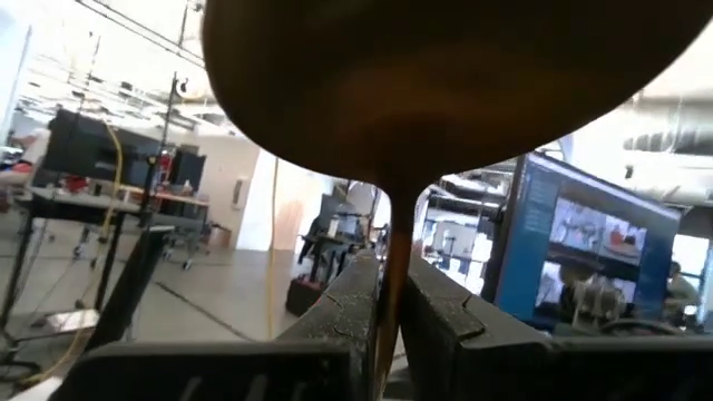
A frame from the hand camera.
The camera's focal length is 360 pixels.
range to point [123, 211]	2.21 m.
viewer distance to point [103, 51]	4.11 m.
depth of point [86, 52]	4.03 m.
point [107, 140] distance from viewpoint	2.18 m.
